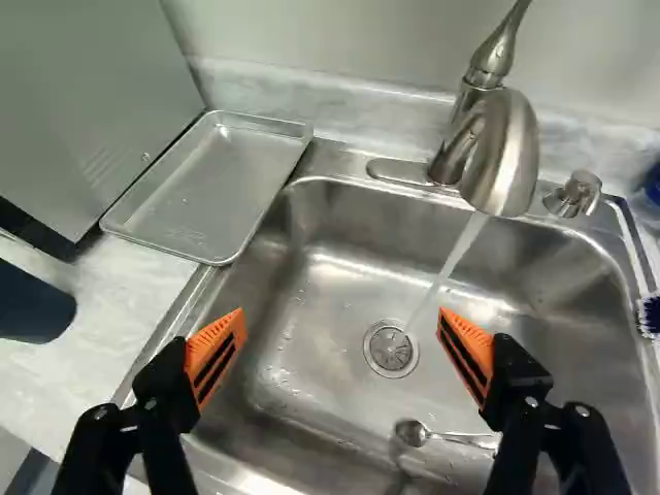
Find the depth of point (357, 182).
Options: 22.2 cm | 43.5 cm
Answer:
43.5 cm
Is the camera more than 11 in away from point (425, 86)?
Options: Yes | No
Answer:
Yes
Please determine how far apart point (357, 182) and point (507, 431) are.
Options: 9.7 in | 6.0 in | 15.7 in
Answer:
15.7 in
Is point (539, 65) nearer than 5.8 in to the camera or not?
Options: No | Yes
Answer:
No
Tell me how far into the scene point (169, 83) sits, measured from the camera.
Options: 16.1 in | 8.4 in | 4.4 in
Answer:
16.1 in
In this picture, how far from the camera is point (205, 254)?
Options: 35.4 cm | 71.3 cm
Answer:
35.4 cm
